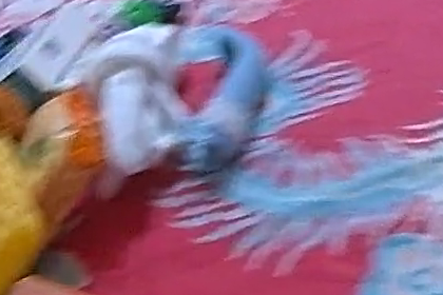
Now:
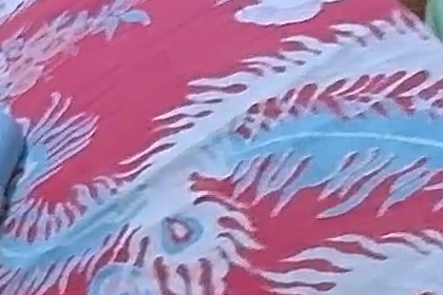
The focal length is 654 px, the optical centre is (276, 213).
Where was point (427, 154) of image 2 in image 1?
out of view
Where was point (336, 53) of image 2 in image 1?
out of view
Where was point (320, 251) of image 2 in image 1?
out of view
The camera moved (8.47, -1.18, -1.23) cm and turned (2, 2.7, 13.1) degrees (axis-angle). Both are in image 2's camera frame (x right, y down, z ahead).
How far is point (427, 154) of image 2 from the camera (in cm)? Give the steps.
In image 1: out of view, so can't triangulate
Depth ~ 17.6 cm
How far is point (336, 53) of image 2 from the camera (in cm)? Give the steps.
In image 1: out of view, so can't triangulate
Depth ~ 21.7 cm
